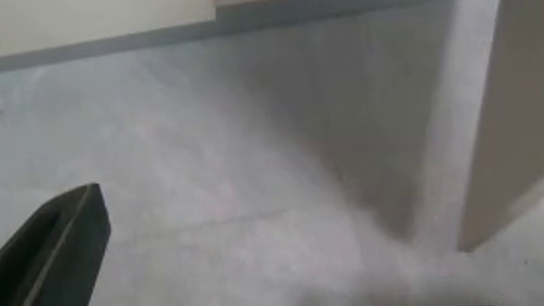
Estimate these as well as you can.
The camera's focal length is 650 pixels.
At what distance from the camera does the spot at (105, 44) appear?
The depth is 891 mm.
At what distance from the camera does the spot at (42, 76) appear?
The depth is 888 mm.
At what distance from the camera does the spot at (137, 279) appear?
The depth is 790 mm.
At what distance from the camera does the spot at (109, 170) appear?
The depth is 844 mm.
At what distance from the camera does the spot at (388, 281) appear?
The depth is 798 mm.
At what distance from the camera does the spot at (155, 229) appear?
The depth is 815 mm.
